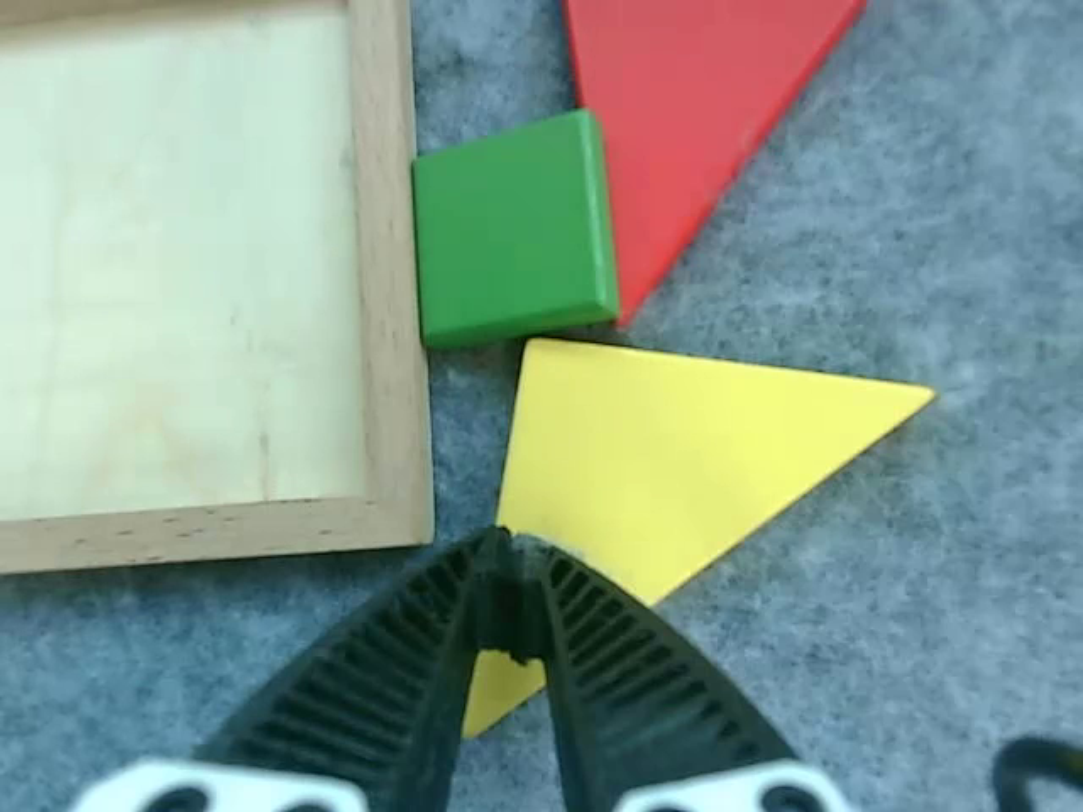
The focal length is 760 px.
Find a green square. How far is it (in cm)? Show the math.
Pixel: (511, 225)
Opposite edges: (500, 133), (523, 336)
Apparent size = √((523 - 500)² + (336 - 133)²) = 204 px
Real size ≈ 3.6 cm
Depth = focal length · real size / apparent size = 760 · 3.6 / 204 = 13.4 cm
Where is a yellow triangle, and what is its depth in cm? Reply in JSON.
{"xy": [677, 459], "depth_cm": 12.5}
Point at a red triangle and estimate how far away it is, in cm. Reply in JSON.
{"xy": [686, 93], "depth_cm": 13.5}
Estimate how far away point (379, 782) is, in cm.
7.7
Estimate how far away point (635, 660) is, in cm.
9.3
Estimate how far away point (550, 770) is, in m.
0.130
